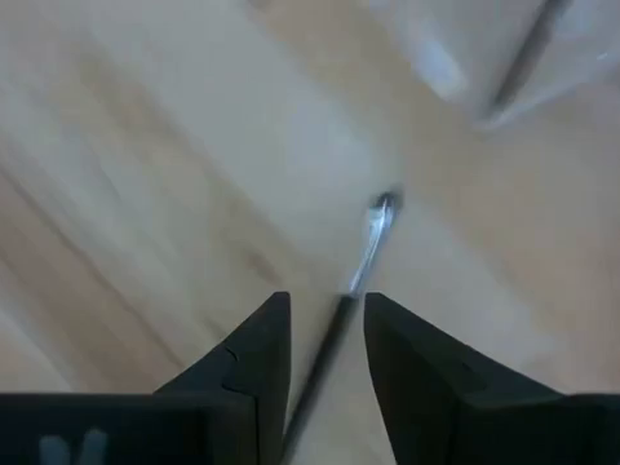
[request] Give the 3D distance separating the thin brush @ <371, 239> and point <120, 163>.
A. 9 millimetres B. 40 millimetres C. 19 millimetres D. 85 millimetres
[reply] D
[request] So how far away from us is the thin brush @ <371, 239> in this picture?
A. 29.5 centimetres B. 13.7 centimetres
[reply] B
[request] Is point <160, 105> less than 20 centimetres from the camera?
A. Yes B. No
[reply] A
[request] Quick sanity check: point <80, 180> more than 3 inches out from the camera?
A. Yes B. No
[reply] A
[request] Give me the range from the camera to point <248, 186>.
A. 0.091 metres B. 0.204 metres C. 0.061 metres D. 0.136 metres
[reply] D
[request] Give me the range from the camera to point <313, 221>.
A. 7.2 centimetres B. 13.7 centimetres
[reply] B
